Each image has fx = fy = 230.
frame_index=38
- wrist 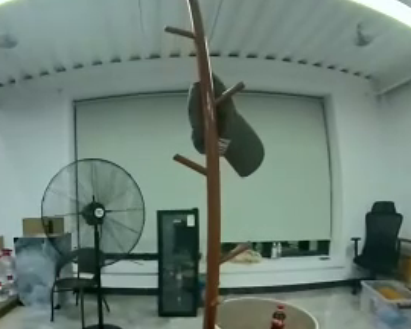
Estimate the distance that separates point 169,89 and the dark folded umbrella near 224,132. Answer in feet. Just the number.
8.8
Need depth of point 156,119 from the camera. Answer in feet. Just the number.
10.1
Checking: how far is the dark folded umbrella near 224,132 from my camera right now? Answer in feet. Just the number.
2.0
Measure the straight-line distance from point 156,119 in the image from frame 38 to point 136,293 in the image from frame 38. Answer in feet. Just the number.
7.4
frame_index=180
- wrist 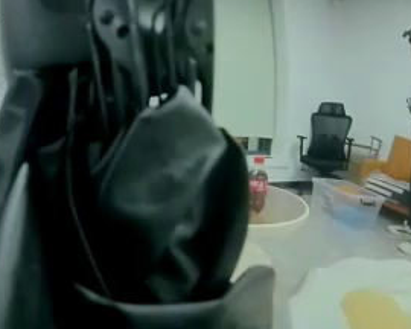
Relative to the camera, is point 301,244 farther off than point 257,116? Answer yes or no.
No
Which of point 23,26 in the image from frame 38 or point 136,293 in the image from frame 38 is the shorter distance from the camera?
point 23,26 in the image from frame 38
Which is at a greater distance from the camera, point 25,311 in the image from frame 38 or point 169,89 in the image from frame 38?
point 169,89 in the image from frame 38
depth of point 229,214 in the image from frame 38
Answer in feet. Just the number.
9.9
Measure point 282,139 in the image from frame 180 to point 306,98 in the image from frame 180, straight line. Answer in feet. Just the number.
2.1
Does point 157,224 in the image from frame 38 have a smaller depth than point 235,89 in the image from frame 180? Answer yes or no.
Yes
